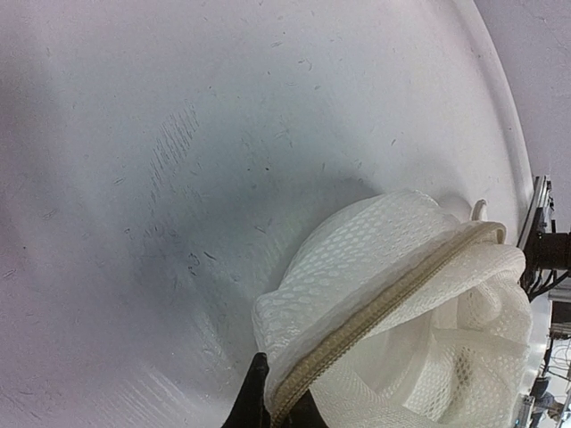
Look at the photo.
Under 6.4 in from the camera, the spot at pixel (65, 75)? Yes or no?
yes
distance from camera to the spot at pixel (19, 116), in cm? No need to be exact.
9 cm
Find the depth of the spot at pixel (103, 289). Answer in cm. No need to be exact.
11 cm
